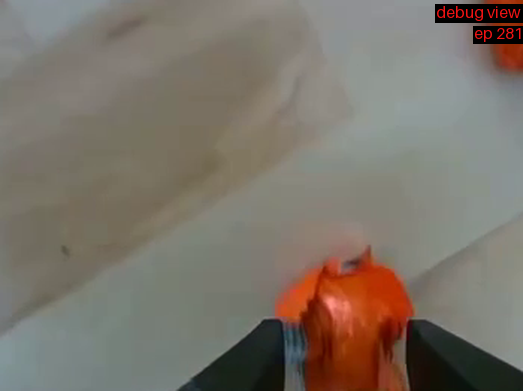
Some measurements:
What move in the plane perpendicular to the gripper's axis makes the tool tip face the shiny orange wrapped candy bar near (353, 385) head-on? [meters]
Right 0.001 m; down 0.006 m
